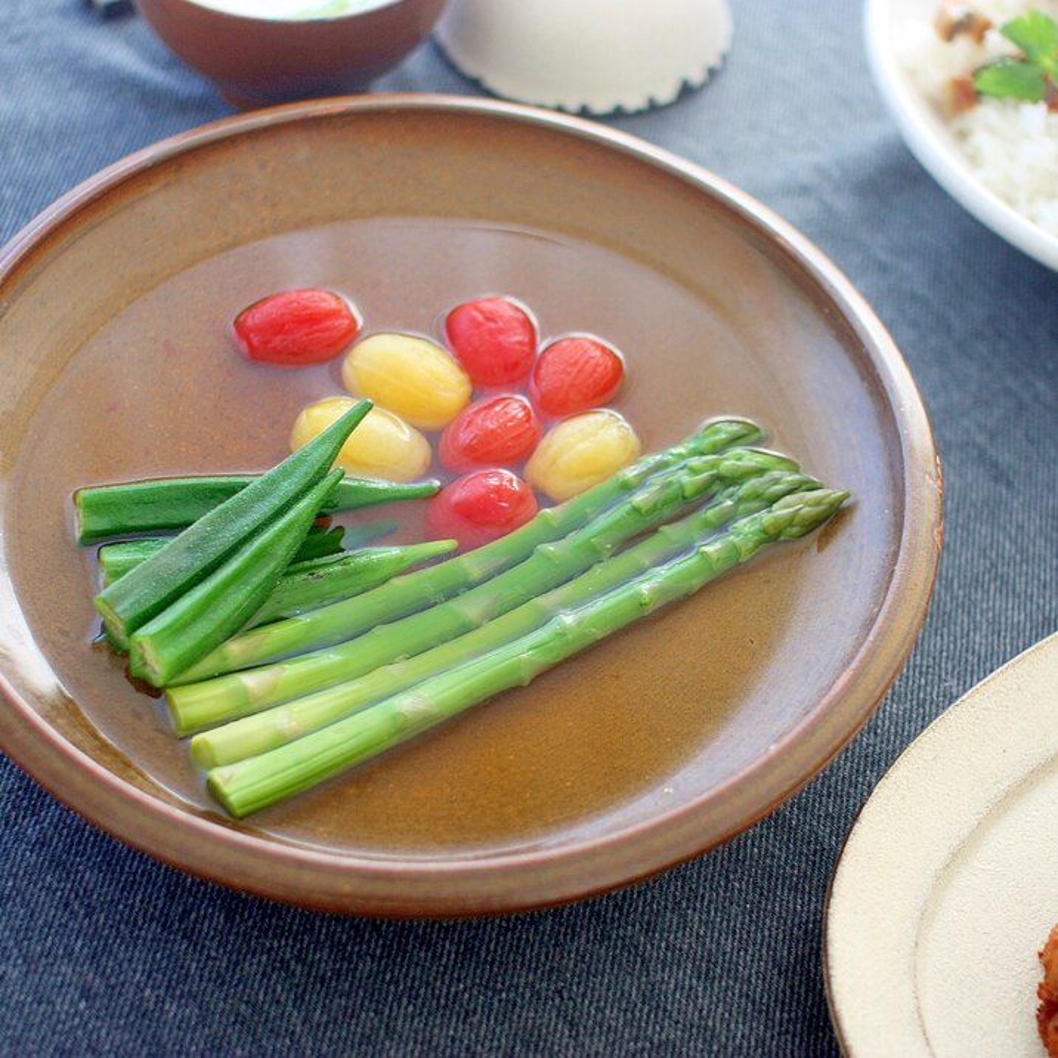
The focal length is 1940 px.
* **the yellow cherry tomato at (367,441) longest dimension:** 3.3 cm
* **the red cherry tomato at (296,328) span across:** 1.9 cm
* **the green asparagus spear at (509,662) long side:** 14.8 cm
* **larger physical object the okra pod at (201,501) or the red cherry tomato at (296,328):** the okra pod
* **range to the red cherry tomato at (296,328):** 46.9 cm
